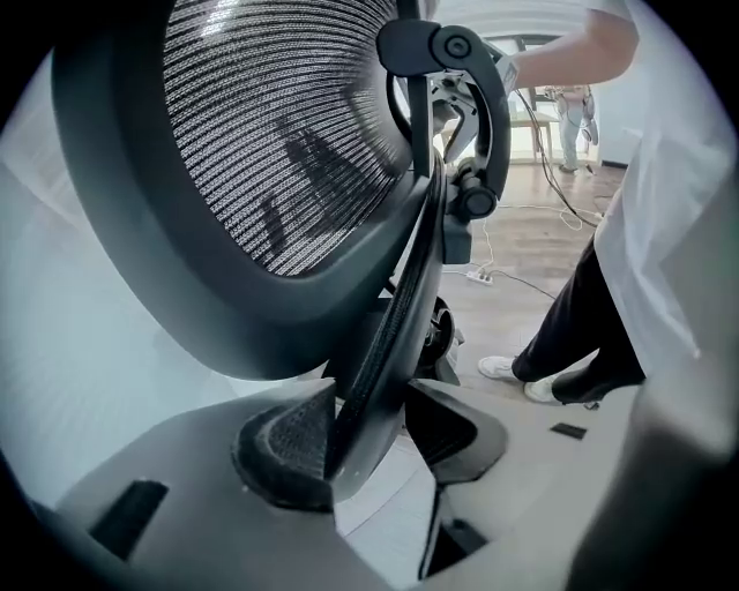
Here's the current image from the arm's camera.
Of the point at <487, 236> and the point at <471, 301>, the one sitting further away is the point at <487, 236>.
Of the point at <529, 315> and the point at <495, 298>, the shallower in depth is the point at <529, 315>.
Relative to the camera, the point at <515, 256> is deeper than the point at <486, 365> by 10.7 inches.
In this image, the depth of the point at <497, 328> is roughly 35.7 inches.
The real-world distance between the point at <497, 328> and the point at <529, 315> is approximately 9.0 inches.
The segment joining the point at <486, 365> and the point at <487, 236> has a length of 43.1 inches.
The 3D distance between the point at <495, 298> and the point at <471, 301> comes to 6.4 inches.
